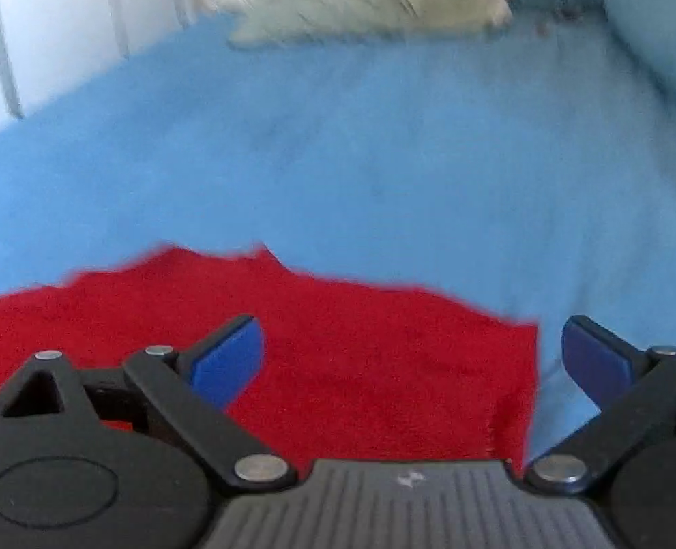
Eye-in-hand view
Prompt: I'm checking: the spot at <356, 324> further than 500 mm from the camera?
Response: No.

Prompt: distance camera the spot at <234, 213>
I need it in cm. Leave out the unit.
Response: 42.6

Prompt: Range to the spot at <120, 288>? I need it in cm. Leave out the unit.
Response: 35.2

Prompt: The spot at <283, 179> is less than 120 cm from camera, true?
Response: Yes.

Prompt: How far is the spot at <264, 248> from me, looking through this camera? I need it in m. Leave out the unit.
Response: 0.376

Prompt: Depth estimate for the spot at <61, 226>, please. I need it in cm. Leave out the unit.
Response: 45.1

